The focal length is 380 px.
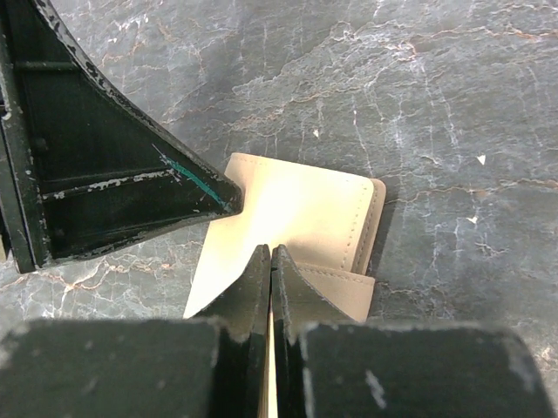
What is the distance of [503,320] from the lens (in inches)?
5.20

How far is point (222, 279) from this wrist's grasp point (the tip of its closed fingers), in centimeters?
3.6

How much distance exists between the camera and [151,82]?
24.5 cm

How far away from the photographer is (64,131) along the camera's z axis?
123 mm

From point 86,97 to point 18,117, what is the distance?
0.078 ft

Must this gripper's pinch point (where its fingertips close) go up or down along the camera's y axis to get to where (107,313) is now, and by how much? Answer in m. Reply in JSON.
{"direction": "down", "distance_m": 0.044}

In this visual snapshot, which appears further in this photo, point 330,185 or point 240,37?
point 240,37

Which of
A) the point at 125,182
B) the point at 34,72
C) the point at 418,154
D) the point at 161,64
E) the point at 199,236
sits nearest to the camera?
the point at 34,72

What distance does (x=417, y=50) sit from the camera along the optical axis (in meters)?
0.167

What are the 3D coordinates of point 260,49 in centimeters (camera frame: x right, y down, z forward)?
(-1.0, -8.9, 20.8)

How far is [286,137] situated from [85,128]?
94 millimetres

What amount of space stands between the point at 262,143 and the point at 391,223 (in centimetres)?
7.8

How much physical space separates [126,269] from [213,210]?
0.306 feet

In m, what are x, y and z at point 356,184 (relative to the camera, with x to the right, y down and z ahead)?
(0.030, -0.010, 0.149)

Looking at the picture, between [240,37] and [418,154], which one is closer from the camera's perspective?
[418,154]

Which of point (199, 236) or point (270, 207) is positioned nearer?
point (270, 207)

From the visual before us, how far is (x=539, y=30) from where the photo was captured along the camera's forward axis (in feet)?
0.478

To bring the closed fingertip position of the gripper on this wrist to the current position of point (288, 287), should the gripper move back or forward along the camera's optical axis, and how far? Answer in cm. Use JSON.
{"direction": "back", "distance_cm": 5.1}

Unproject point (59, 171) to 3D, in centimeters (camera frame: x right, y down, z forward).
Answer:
(-7.3, -1.3, 12.5)

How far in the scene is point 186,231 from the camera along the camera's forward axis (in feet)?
0.677

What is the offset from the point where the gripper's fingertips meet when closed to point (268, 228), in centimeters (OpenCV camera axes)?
(-0.2, -0.9, 1.3)

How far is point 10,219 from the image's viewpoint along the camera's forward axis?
0.359 ft

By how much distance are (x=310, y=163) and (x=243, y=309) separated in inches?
4.24

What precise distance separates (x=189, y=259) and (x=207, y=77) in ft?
0.352

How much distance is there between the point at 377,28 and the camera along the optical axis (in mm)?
178

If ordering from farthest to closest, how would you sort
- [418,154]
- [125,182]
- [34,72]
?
[418,154] > [125,182] > [34,72]

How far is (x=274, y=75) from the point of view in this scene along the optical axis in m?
0.200
